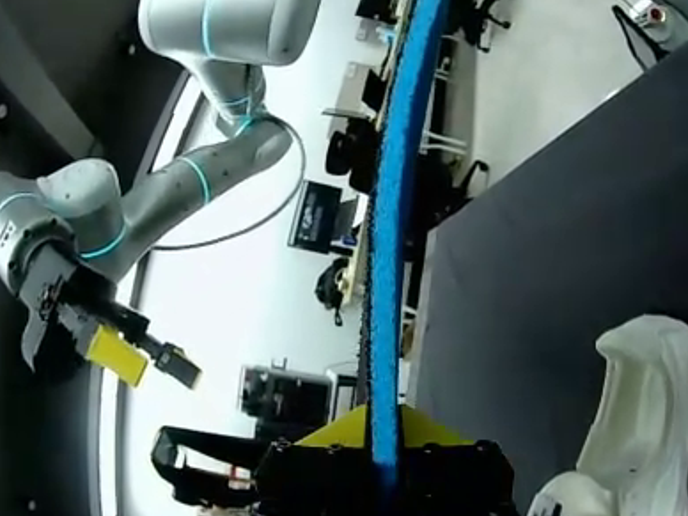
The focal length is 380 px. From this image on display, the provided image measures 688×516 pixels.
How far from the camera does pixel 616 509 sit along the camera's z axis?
0.161 metres

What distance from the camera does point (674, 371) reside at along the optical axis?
16.6cm

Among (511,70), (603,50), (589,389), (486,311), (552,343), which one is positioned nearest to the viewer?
(589,389)

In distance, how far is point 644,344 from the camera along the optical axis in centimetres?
18.4

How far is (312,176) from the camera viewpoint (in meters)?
3.339

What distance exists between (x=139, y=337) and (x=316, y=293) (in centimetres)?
285.6

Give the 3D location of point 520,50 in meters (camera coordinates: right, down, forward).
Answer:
(1.185, -1.464, 2.108)

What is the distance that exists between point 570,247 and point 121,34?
3.870 metres

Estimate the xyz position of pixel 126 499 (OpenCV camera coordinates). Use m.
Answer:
(-2.165, 2.257, 2.590)

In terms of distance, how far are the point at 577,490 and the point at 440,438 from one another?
0.193m

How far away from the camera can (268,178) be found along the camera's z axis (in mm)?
3309

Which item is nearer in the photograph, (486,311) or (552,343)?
(552,343)

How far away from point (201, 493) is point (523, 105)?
3.203 m

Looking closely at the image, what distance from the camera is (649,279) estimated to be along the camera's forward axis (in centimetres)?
27.6

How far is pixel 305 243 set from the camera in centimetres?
312.8

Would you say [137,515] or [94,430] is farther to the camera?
[137,515]

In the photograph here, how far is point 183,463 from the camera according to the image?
1.977 metres

